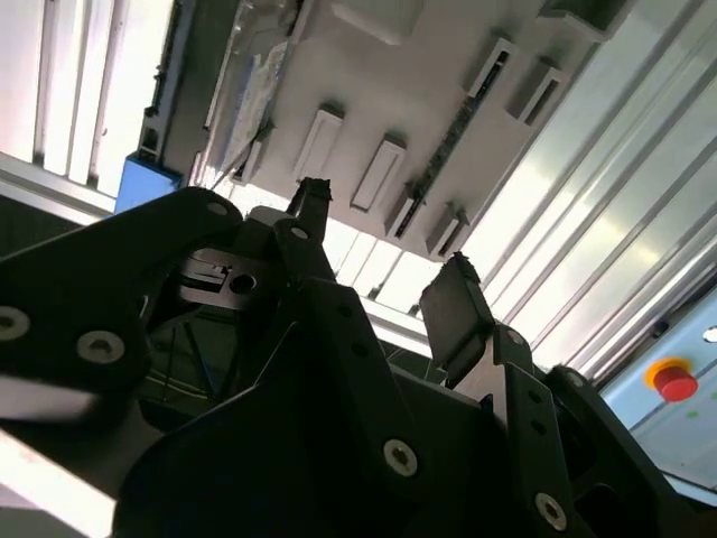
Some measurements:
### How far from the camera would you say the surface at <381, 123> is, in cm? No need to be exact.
30 cm

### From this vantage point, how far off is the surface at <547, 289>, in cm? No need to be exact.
38 cm

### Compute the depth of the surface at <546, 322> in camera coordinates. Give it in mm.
397 mm

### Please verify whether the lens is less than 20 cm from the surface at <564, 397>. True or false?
true

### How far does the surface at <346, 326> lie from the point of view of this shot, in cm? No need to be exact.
8 cm

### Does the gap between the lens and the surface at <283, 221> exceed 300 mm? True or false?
false

